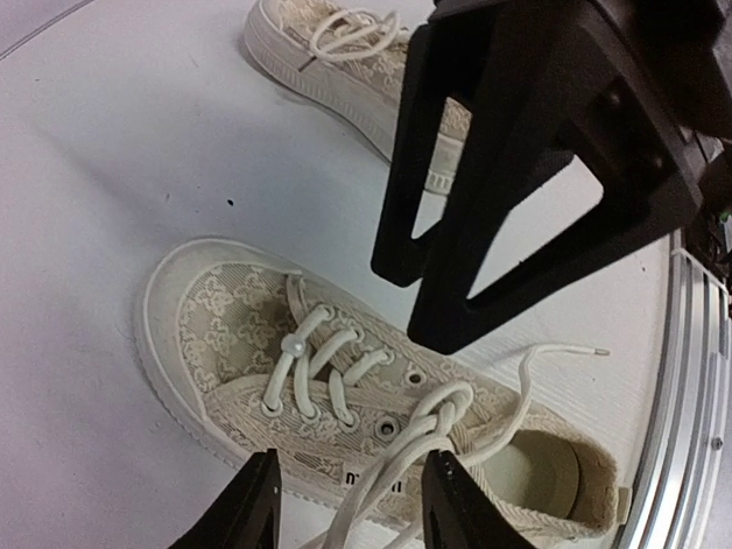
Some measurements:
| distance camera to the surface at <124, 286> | 201 millimetres. |
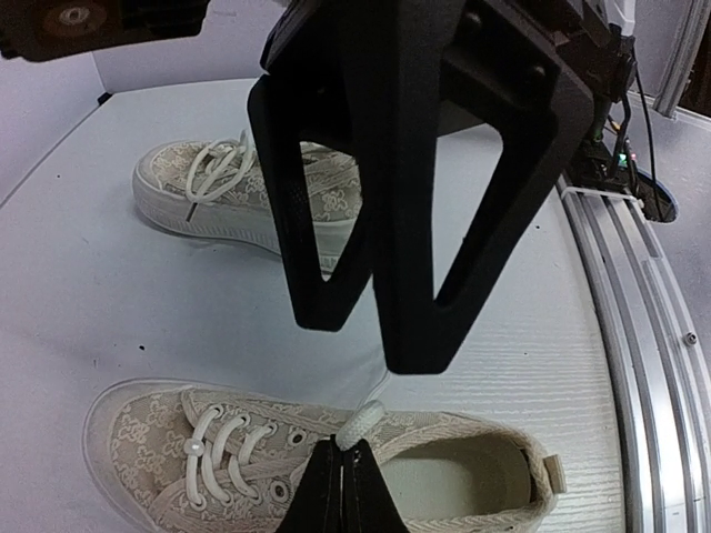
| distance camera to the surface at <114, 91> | 617 millimetres. |
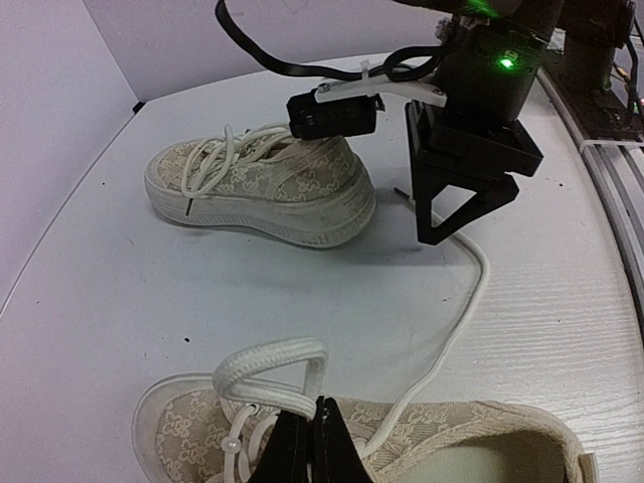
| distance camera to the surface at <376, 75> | 172 millimetres. |
